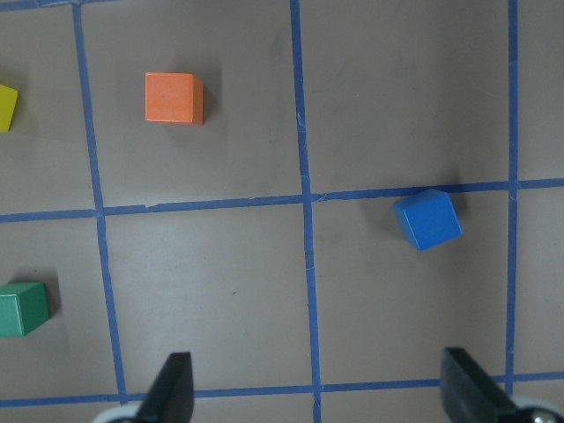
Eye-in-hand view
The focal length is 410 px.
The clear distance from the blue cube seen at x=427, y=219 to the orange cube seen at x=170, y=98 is 9.0 inches.
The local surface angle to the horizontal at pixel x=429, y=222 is 2°.
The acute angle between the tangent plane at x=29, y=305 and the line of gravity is 2°.
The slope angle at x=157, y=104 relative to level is 3°.
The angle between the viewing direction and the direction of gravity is 8°.
